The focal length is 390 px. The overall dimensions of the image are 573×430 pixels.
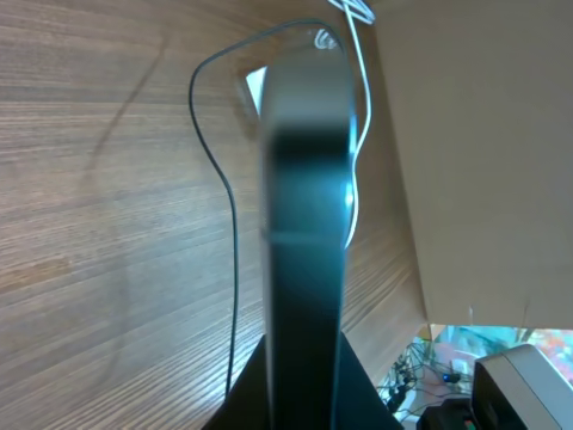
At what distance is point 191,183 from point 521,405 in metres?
0.42

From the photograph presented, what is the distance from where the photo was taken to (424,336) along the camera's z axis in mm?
951

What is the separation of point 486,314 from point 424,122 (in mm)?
470

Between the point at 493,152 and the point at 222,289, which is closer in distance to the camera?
the point at 222,289

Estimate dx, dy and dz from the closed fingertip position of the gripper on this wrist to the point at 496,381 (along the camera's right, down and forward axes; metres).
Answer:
(0.077, 0.029, 0.047)

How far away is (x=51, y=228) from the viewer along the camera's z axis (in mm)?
362

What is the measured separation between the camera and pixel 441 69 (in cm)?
82.4

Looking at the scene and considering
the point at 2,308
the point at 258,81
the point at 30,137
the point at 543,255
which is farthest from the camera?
the point at 543,255

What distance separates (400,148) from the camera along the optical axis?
36.40 inches

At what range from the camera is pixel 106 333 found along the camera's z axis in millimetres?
389

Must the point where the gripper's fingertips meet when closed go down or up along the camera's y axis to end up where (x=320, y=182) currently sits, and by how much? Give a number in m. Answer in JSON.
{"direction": "up", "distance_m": 0.038}

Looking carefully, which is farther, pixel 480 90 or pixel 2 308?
pixel 480 90

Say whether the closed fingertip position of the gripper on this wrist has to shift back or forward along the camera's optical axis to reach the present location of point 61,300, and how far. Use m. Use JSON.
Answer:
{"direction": "forward", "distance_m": 0.266}

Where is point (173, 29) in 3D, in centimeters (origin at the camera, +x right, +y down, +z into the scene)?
(-14.0, -23.1, 48.5)

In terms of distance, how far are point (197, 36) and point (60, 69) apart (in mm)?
191

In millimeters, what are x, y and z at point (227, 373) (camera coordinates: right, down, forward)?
(-74, 200, 491)

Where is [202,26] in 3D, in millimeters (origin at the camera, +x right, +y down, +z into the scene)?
(-112, -251, 520)

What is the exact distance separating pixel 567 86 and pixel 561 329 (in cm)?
49.1

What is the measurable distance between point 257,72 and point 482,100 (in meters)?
0.50

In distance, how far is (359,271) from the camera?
0.75 meters

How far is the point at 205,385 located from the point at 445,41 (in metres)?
0.80

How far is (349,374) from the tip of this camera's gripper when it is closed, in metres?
0.03

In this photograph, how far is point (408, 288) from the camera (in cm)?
90.5

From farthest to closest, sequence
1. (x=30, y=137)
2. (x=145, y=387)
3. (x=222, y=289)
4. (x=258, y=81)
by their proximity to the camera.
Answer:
(x=258, y=81)
(x=222, y=289)
(x=145, y=387)
(x=30, y=137)

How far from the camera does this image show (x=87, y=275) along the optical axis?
0.38 meters

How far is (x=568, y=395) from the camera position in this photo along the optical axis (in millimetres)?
130

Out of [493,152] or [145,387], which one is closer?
[145,387]
